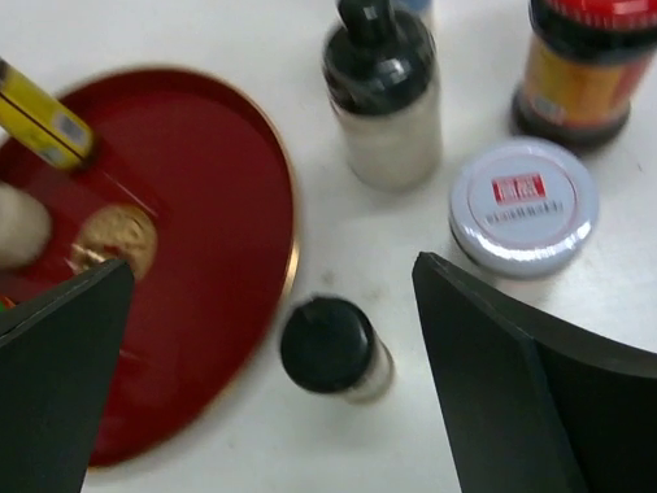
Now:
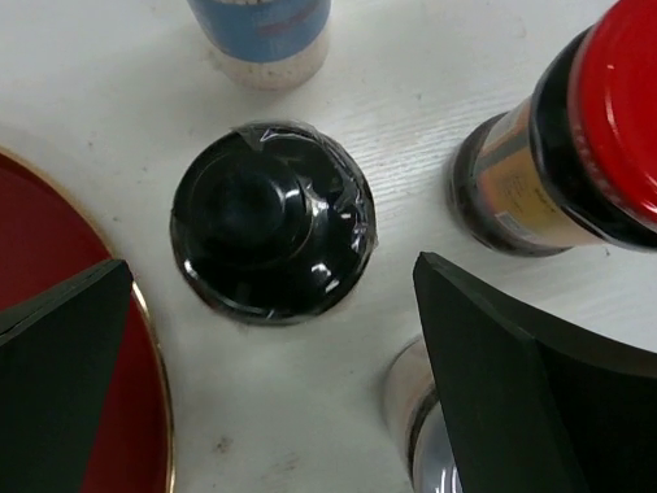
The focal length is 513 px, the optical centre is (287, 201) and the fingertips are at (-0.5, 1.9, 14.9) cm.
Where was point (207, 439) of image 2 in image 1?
[318, 274]
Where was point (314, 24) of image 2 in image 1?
out of view
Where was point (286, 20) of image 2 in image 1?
out of view
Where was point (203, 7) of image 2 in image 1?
out of view
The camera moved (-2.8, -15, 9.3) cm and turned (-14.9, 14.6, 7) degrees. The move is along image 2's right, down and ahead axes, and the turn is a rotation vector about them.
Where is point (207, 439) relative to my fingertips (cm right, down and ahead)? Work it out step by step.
Match in image 1: (318, 274)
Lens distortion: small
With the camera's turn undone = (318, 274) rotated by (14.9, -14.6, -7) degrees = (186, 143)
Parallax in y = 143 - 439 = -296 px
Pixels from centre = 143 - 201 = -58 px
Depth = (focal length * move down - pixels from centre * move ahead) / parallax = (513 * (-15) - (-58) * 9.3) / (-296) = (-7695 - (-539.4)) / (-296) = -7155.6 / (-296) = 24.2 cm
Right of the camera = (x - centre x) * depth / focal length = (207 - 287) * 24.2 / 513 = -3.8 cm
Down from the camera = (y - centre y) * depth / focal length = (439 - 201) * 24.2 / 513 = 11.2 cm
Offset = (right, down, depth) - fingertips = (-3.8, 11.2, 24.2) - (-0.5, 1.9, 14.9) = (-3.3, 9.3, 9.3) cm
Would the fingertips close on that exact spot? no
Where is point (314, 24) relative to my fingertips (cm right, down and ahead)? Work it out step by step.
Match in image 1: out of view, so can't triangulate
Depth: about 20.3 cm
Right of the camera = (x - centre x) * depth / focal length = (314 - 287) * 20.3 / 513 = 1.1 cm
Down from the camera = (y - centre y) * depth / focal length = (24 - 201) * 20.3 / 513 = -7.0 cm
Offset = (right, down, depth) - fingertips = (1.1, -7.0, 20.3) - (-0.5, 1.9, 14.9) = (1.6, -8.9, 5.4) cm
Would the fingertips close on that exact spot? no
